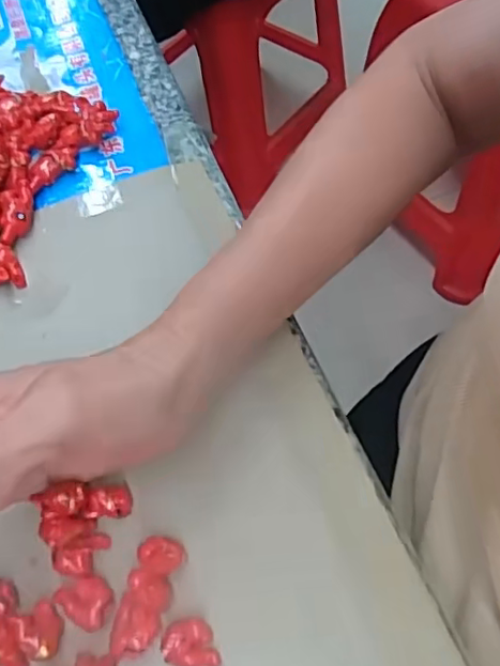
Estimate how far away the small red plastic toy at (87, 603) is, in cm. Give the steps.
Edges: (66, 580), (102, 626)
Real span ≈ 2.5 cm
Span in pixels = √((102 - 66)² + (626 - 580)²) = 58 px
Focal length ≈ 640 px
Depth = focal length × real span / span in pixels = 640 × 2.5 / 58 = 27.6 cm
